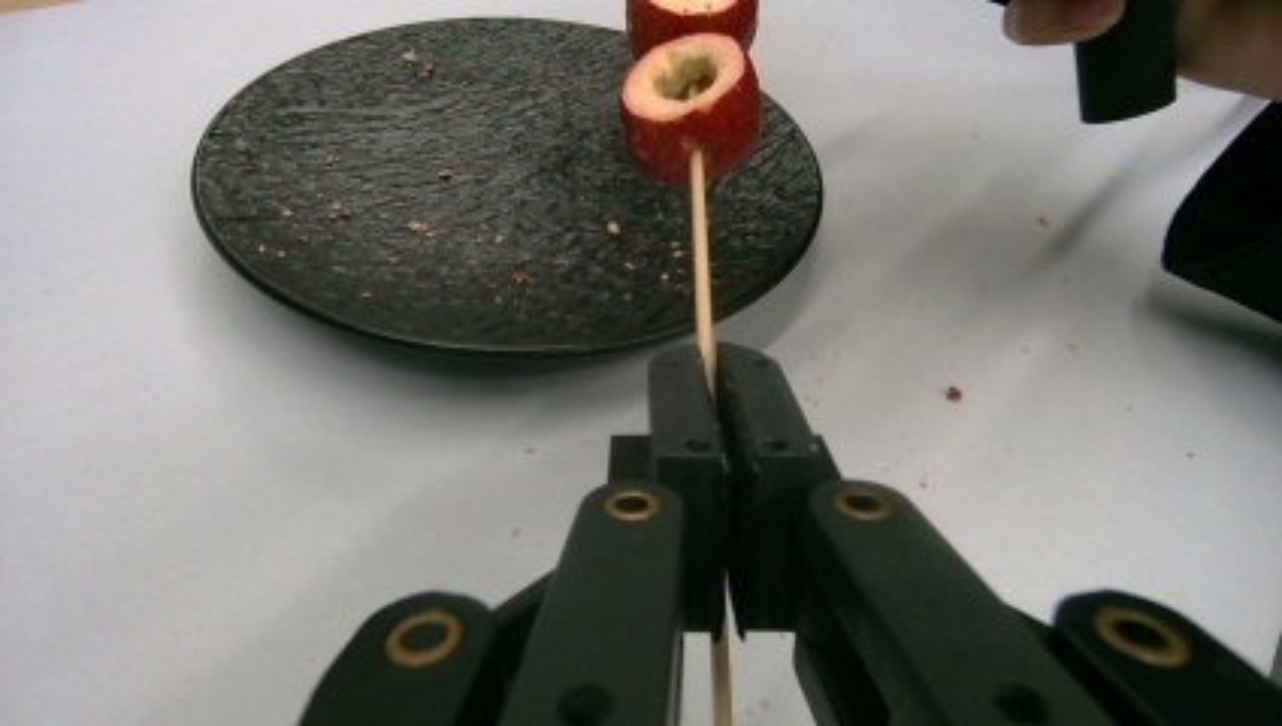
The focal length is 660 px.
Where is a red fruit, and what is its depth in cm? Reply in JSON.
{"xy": [690, 92], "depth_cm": 14.6}
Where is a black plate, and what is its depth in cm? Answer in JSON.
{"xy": [424, 195], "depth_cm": 22.5}
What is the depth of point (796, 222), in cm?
21.8
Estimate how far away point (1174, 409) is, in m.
0.205
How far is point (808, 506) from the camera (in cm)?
7.1
